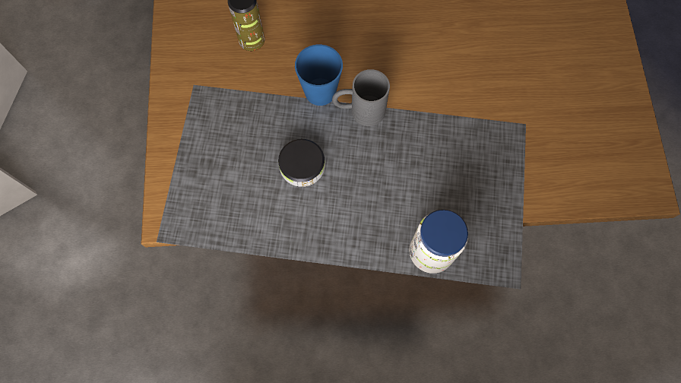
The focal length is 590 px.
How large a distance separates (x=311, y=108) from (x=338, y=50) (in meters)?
0.140

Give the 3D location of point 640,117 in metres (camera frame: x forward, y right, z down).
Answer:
(1.149, 0.582, -0.144)

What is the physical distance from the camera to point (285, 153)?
3.556 ft

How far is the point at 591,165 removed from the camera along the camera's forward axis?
111.7cm

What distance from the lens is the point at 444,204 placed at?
109.0 cm

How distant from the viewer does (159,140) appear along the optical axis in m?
1.130

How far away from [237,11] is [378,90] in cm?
29.6

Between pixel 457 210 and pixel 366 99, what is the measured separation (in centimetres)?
28.0

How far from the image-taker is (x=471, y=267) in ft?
3.452

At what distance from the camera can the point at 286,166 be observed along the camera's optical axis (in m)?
1.075

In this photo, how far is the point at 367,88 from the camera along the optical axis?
1.130 meters

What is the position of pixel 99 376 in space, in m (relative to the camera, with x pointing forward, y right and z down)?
(1.618, -0.660, 0.506)

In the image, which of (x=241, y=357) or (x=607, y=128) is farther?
(x=241, y=357)

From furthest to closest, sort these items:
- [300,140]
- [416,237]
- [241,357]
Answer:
1. [241,357]
2. [300,140]
3. [416,237]

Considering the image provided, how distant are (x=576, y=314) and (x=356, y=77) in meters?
1.043

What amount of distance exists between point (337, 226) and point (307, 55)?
12.67 inches

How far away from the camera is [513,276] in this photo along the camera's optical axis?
1.047 meters

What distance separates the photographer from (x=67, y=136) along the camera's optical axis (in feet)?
6.064

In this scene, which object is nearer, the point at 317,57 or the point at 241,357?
the point at 317,57

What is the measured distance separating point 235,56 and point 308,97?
0.184 metres

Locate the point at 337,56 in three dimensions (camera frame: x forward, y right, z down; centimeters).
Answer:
(108.3, -0.6, -24.7)

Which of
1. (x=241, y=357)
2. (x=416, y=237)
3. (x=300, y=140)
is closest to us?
(x=416, y=237)

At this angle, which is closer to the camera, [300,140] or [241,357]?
[300,140]
